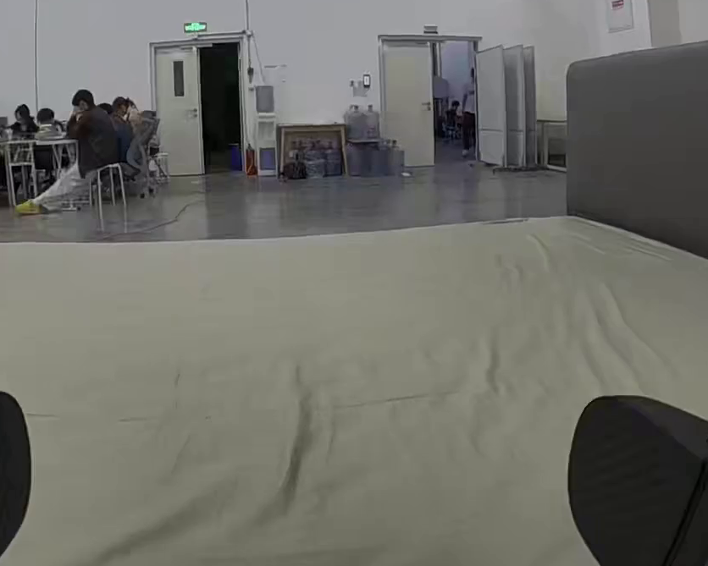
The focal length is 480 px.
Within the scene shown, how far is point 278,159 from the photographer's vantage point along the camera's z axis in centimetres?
675.4

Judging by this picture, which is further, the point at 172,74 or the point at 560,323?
the point at 172,74

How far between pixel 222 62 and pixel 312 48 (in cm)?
146.7

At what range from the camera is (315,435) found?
1.703ft

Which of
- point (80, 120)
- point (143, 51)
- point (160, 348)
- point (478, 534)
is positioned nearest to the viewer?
point (478, 534)

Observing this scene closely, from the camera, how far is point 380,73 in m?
6.89

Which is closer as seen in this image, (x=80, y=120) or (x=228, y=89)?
(x=80, y=120)

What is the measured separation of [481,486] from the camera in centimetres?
43.5

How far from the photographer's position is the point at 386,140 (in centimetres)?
705.3

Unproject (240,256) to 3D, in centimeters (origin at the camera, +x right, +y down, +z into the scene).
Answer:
(-27.8, -6.0, 117.0)

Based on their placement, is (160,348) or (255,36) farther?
(255,36)

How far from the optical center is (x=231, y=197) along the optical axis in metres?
5.23

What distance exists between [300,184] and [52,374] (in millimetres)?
5576

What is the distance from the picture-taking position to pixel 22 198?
4.66m

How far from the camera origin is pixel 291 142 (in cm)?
654.7

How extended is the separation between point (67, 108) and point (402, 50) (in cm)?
538.7

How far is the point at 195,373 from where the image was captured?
0.63 metres

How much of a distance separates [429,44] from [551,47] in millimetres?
2316

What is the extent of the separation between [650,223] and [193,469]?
1.21m

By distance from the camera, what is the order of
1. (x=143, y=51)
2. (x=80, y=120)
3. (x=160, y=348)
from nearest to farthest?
(x=160, y=348) → (x=80, y=120) → (x=143, y=51)

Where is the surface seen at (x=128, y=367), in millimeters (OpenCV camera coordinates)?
(-313, 133, 635)

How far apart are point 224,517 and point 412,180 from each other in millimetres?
5992

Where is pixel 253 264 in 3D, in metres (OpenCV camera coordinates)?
(-0.233, -0.040, 1.107)
